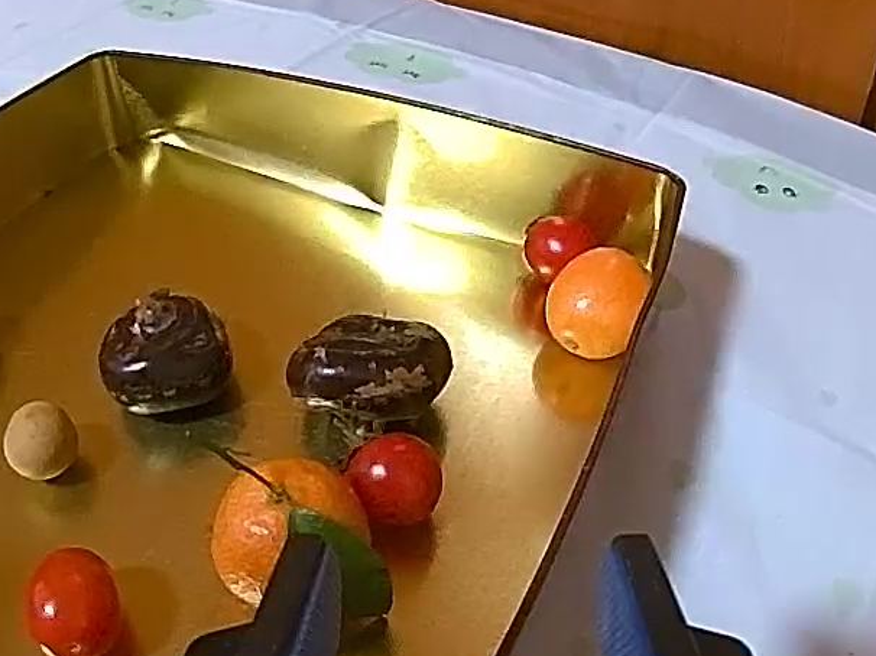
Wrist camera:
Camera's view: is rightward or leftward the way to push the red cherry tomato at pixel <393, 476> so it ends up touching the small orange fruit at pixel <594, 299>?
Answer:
rightward
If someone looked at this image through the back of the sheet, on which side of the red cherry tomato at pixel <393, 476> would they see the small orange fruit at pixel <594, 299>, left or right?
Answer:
left
